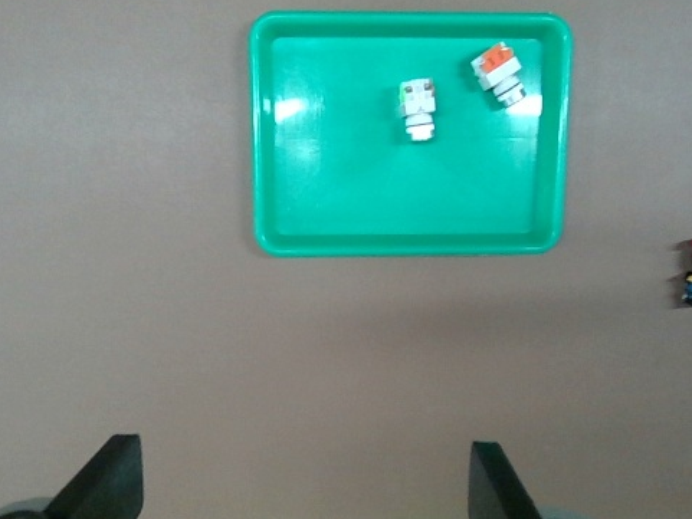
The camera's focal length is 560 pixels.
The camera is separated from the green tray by 0.622 meters.
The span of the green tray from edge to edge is 0.335 meters.
